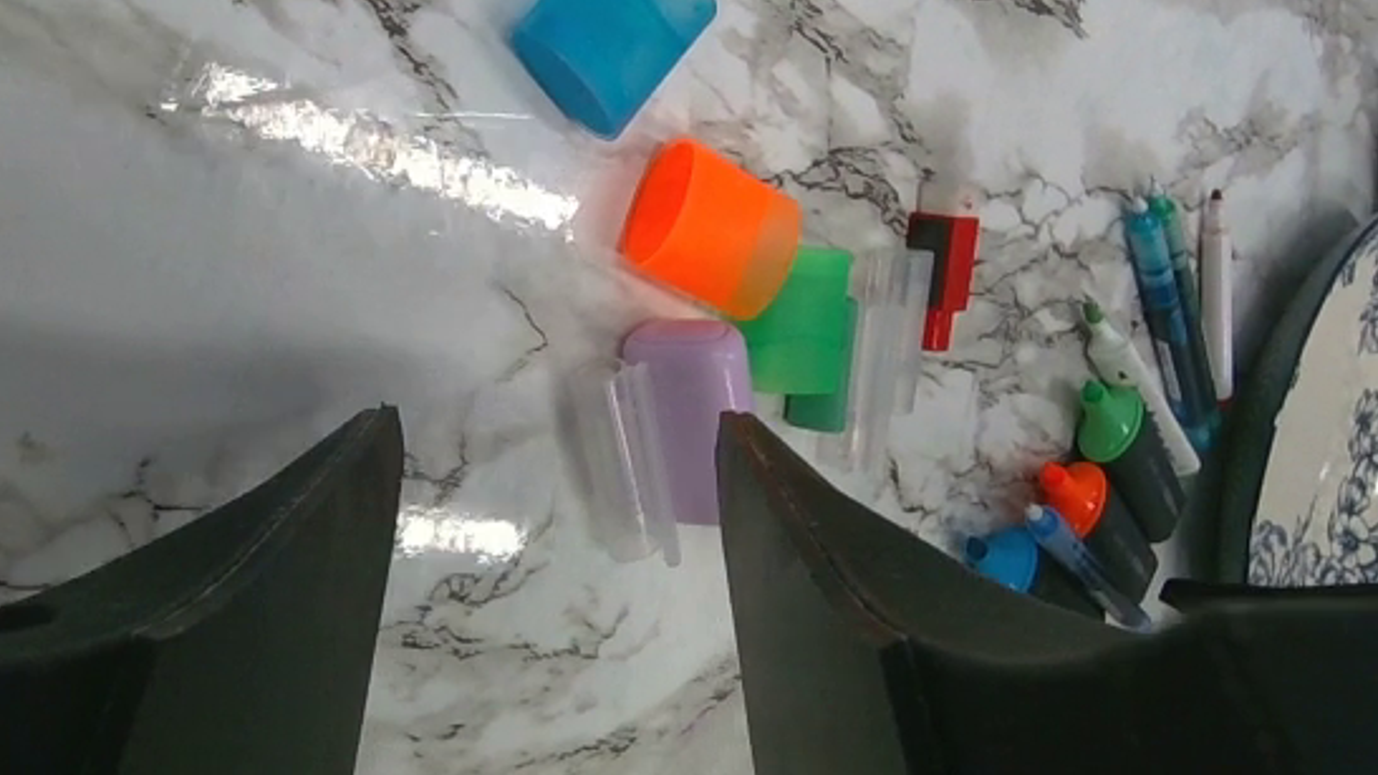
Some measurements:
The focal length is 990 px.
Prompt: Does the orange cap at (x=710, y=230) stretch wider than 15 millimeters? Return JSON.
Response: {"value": true}

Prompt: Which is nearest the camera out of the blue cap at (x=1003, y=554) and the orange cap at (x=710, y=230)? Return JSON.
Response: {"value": "orange cap"}

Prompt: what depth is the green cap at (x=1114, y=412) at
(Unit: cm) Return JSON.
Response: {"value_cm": 30.1}

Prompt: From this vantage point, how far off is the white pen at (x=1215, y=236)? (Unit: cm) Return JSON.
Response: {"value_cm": 34.2}

